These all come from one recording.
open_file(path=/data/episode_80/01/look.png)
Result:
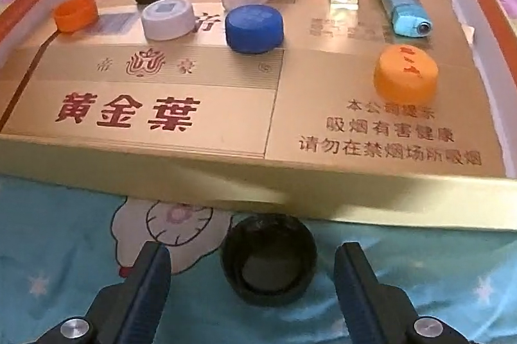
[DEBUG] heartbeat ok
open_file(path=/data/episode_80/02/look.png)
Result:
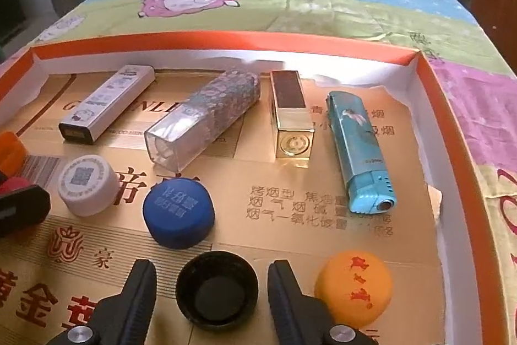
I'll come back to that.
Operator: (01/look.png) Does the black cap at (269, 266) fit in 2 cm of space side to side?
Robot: nope
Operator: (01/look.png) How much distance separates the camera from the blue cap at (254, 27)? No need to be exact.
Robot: Maybe 19 cm.
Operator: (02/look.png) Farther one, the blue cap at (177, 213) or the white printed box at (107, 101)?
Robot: Looks like the white printed box.
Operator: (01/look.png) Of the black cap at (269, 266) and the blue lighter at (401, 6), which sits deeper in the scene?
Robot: The blue lighter is more distant.
